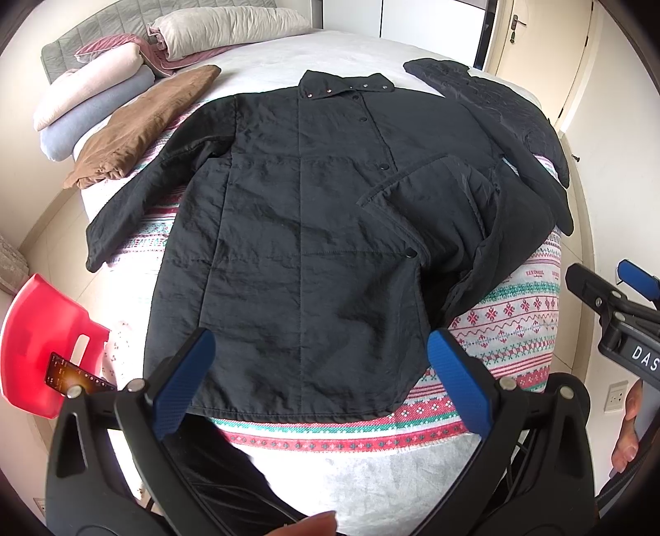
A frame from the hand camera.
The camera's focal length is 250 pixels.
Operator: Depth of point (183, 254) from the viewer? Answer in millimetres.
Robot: 281 millimetres
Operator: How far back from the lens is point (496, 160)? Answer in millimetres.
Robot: 371 millimetres
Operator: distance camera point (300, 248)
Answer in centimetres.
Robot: 28.7 centimetres
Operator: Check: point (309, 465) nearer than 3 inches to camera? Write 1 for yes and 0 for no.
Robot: 0
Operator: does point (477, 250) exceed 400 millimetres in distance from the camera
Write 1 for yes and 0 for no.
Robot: 0
